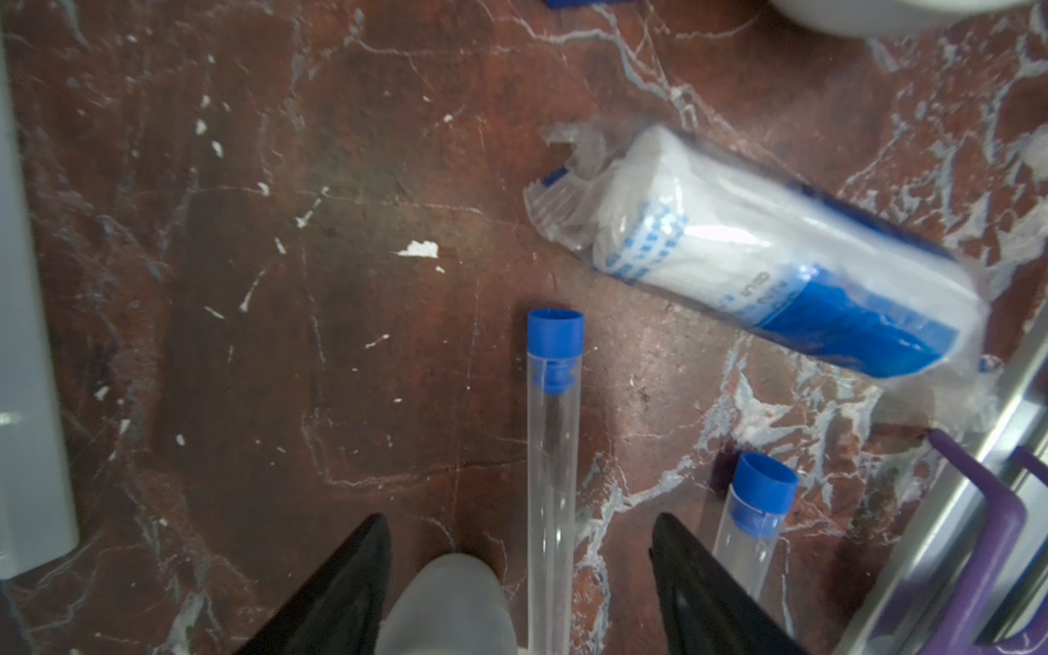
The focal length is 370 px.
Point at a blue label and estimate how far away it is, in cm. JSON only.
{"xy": [863, 326], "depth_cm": 7.8}
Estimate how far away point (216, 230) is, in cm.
10.3
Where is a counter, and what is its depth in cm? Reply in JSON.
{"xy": [227, 284], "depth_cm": 10.6}
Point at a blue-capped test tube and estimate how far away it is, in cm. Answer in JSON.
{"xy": [553, 453], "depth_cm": 11.7}
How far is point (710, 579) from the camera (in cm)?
7.0
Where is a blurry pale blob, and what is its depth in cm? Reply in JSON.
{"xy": [448, 601], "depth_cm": 10.2}
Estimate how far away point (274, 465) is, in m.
0.119
